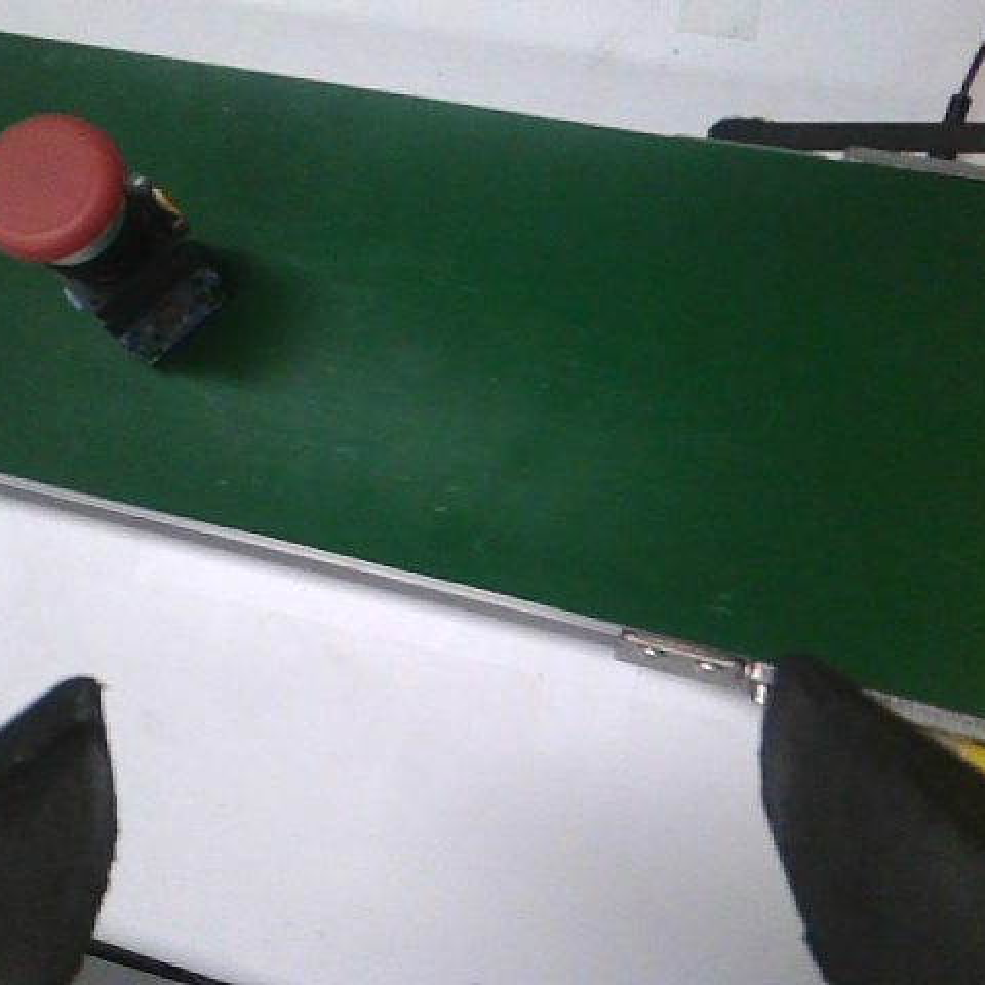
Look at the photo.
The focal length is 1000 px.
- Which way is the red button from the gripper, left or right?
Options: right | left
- left
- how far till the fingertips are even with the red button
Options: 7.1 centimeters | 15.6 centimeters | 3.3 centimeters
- 15.6 centimeters
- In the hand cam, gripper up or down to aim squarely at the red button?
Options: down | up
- up
